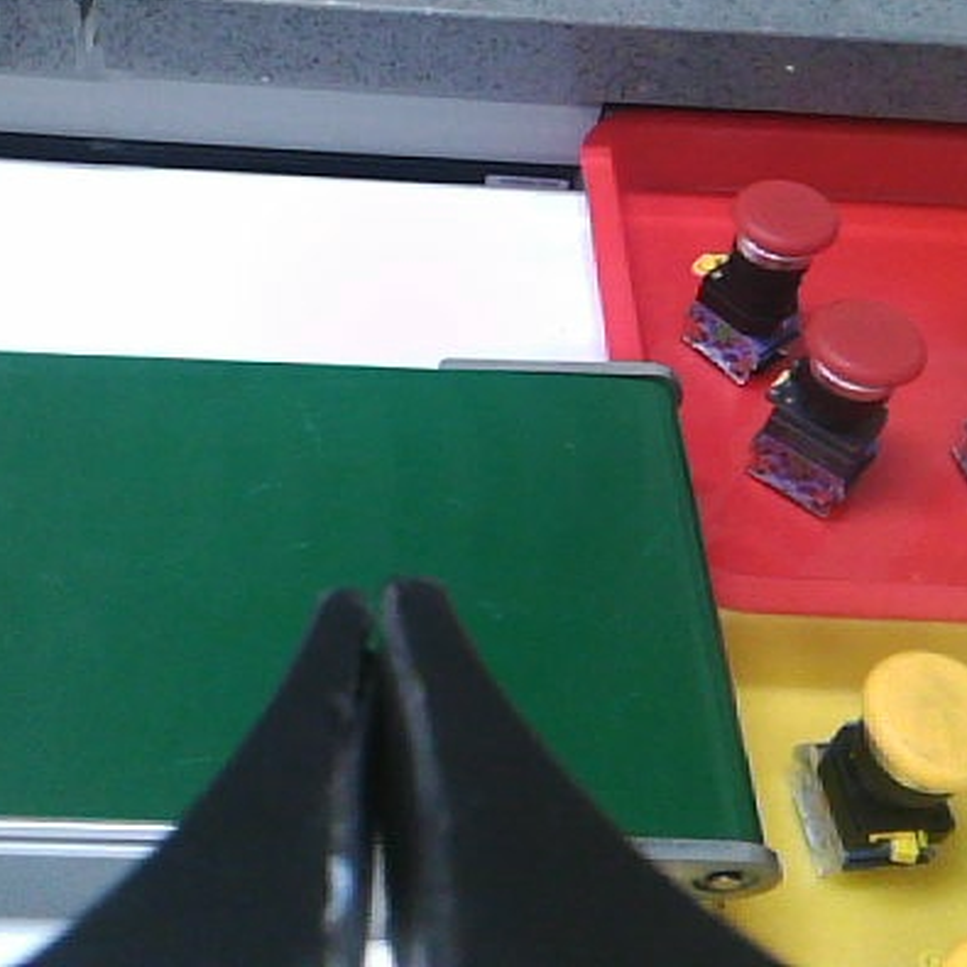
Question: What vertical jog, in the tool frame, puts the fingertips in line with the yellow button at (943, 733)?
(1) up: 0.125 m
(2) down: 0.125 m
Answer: 2

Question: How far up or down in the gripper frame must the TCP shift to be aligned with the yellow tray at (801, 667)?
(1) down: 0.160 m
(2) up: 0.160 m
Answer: 1

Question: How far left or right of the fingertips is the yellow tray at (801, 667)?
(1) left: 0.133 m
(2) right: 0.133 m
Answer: 2

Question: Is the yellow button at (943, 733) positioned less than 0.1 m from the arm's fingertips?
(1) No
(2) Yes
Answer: 1

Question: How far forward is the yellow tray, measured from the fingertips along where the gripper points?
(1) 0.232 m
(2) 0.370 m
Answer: 1

